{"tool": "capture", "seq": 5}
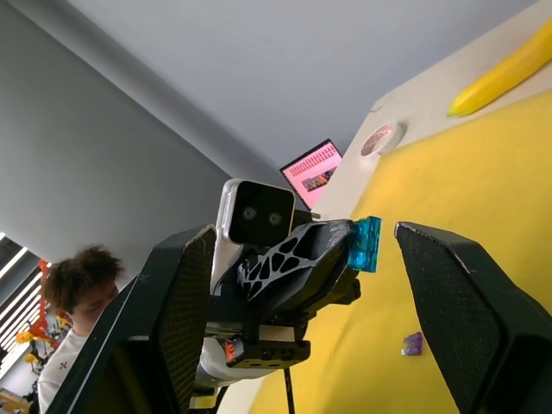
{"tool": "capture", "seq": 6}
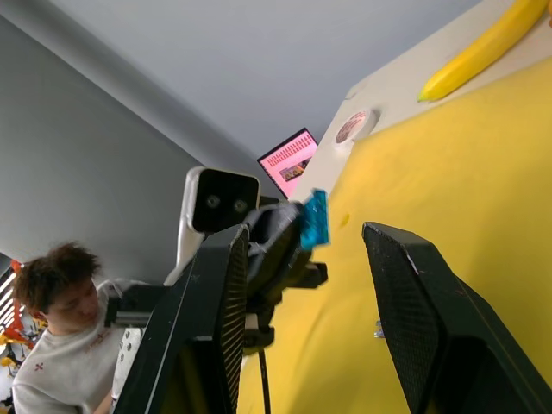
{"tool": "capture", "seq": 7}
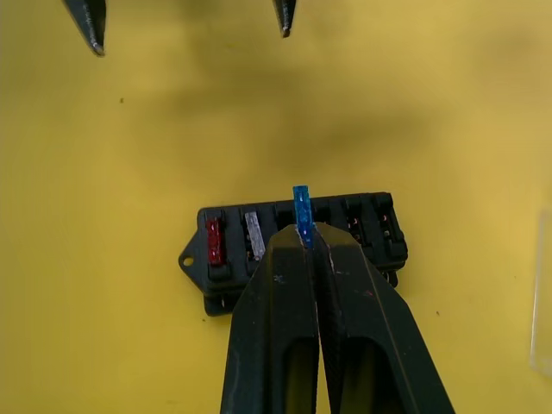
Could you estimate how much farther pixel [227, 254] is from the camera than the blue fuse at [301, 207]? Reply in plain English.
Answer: Something like 3.7 centimetres.
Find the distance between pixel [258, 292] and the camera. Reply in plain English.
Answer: About 6.7 centimetres from the camera.
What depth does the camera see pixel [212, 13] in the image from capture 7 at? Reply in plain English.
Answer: 21.9 centimetres or so.
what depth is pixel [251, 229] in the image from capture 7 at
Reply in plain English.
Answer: Depth: 14.7 centimetres.
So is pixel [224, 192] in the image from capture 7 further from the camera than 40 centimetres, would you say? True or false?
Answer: false
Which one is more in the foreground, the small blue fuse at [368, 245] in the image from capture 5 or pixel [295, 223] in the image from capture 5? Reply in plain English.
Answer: It's the small blue fuse at [368, 245] in the image from capture 5.
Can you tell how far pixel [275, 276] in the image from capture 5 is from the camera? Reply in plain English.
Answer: Close to 14.2 centimetres.
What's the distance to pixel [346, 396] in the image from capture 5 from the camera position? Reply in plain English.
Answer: About 28.9 centimetres.
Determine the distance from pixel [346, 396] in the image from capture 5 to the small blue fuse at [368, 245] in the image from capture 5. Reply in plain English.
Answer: roughly 23.6 centimetres
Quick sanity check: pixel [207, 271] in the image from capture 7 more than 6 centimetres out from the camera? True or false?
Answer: true
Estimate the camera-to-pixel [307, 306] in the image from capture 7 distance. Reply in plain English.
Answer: That's 6.2 centimetres.
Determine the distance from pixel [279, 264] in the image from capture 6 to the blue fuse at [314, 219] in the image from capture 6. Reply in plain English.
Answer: It's about 2.7 centimetres.
